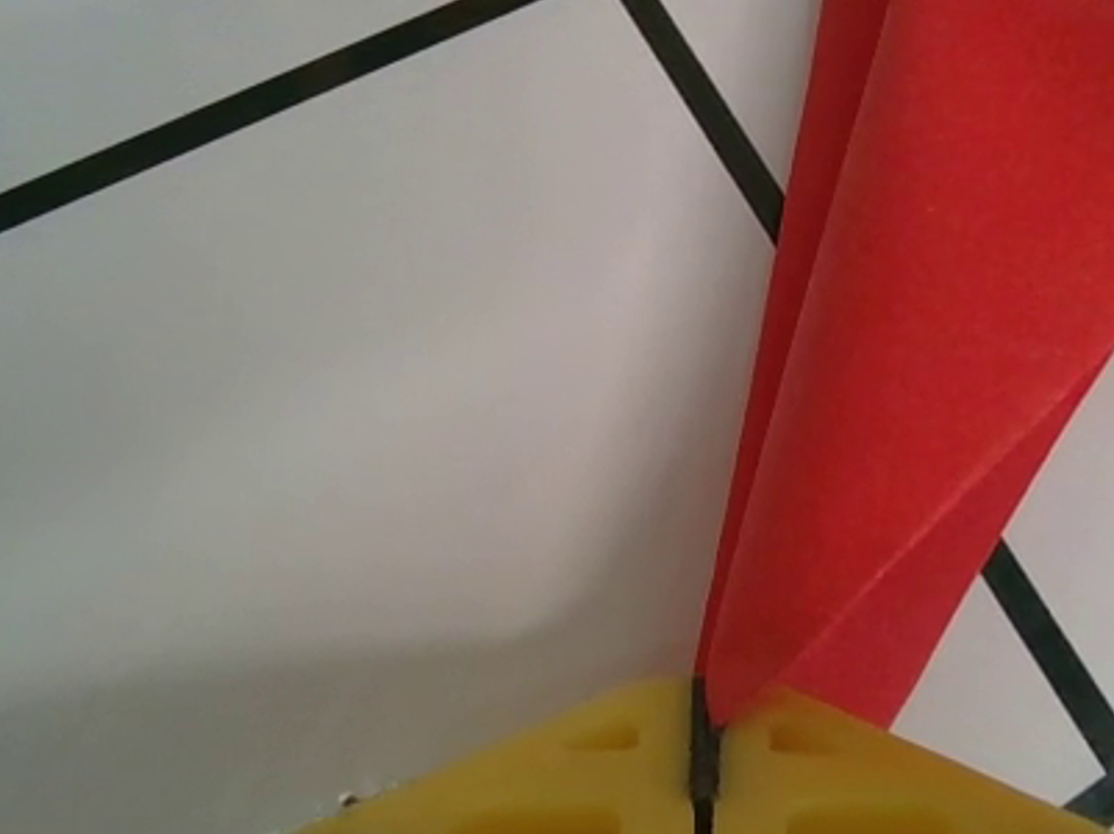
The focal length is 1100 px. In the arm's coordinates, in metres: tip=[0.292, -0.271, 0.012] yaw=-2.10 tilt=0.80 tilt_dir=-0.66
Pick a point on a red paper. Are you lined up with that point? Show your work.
Red paper: pixel (1023, 154)
Spot straight below the gripper: (697, 733)
Gap right in the picture ≈ 0.026 m
Gap up in the picture ≈ 0.049 m
Picture right, in the arm's axes = (cos(yaw), sin(yaw)) = (cos(-2.10), sin(-2.10)) = (-0.505, -0.863)
Picture up, in the arm's axes = (-sin(yaw), cos(yaw)) = (0.863, -0.505)
Move = gap right · picture right + gap up · picture up = 0.026 · (-0.505, -0.863) + 0.049 · (0.863, -0.505) = (0.029, -0.047) m
Target = tip + move = (0.292, -0.271) + (0.029, -0.047) = (0.321, -0.318) m
Distance to move = √(0.029² + (-0.047)²) = 0.055 m
Lined up (within 0.02 m)? 0.055 ≥ 0.02, so no
